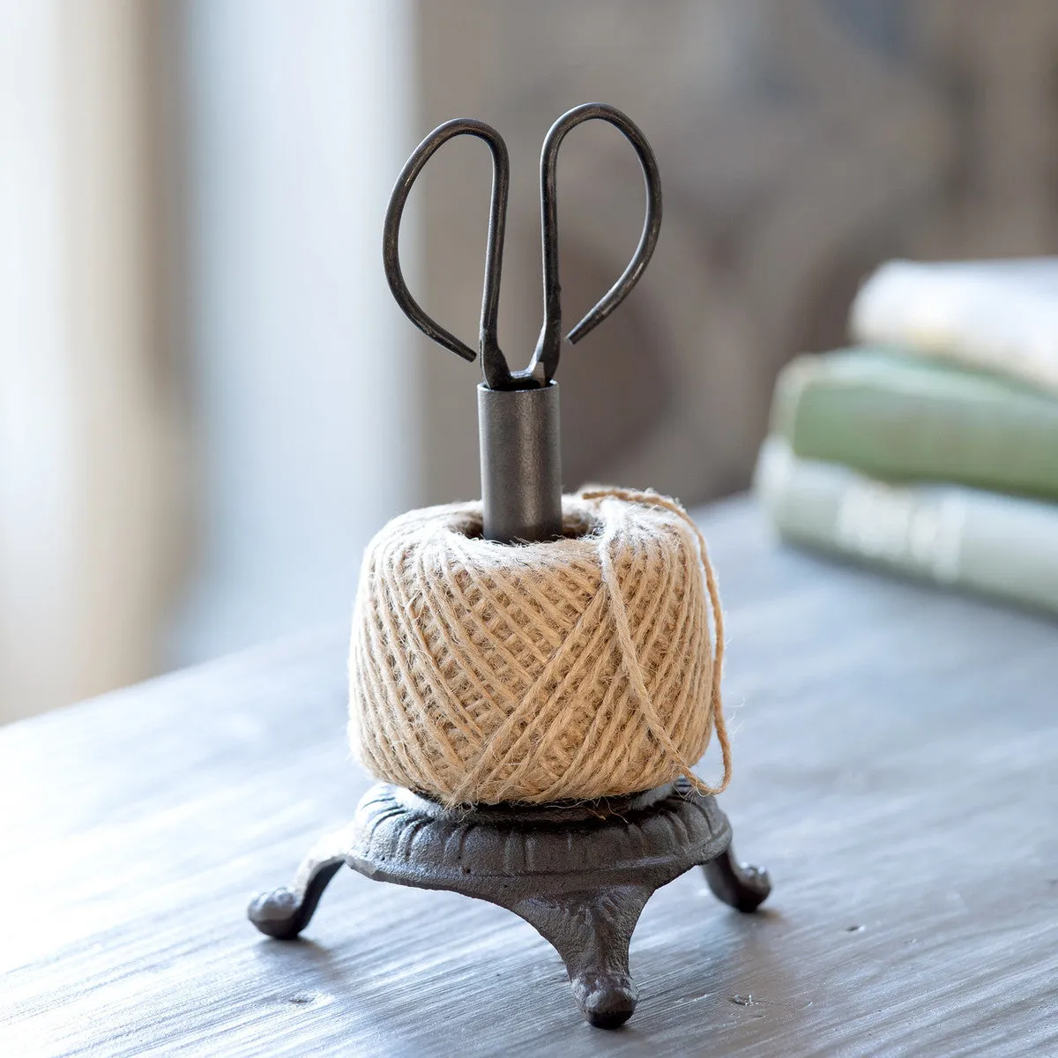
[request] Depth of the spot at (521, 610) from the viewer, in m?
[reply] about 0.524 metres
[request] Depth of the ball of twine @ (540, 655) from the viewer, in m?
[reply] about 0.524 metres
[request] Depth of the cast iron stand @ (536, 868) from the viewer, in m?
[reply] about 0.534 metres
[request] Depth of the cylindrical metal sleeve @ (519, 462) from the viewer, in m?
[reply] about 0.544 metres
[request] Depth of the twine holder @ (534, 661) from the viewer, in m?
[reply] about 0.524 metres
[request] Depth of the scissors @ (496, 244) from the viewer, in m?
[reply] about 0.529 metres
